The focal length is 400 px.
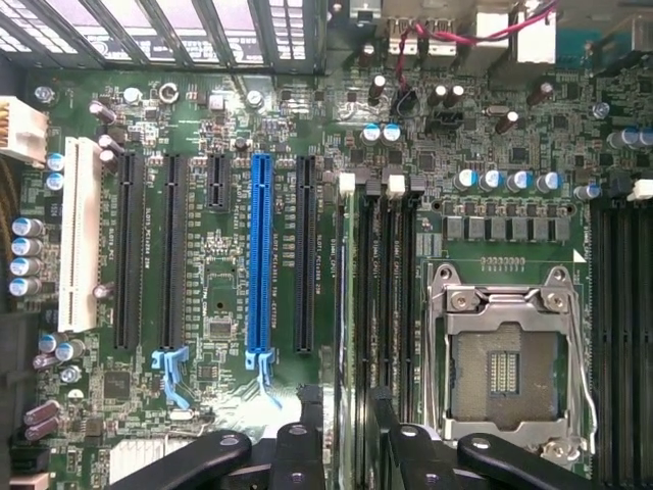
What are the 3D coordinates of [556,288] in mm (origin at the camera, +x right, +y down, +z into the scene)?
(110, 18, 190)

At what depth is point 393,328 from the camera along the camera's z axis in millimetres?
189

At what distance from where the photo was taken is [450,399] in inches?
7.39

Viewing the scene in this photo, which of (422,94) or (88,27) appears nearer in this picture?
(88,27)

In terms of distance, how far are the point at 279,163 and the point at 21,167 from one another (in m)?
0.120

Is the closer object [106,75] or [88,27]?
[88,27]

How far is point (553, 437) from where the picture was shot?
7.38 inches

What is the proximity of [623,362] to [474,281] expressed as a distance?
82 mm

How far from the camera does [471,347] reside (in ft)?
0.618

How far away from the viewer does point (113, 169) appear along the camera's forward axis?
0.187 metres

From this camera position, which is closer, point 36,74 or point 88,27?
point 88,27

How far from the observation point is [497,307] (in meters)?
0.186

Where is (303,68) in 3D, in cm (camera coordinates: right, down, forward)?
(-1.1, -8.6, 19.0)

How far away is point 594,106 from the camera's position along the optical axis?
19.7cm

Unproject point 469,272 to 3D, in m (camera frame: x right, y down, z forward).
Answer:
(0.069, 0.011, 0.193)

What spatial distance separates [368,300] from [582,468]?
5.16 inches

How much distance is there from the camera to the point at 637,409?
19.1 centimetres

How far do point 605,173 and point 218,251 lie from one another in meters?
0.193

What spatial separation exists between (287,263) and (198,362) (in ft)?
0.205

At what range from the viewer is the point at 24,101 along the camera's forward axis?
18.9 cm

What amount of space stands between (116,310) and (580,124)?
239 millimetres
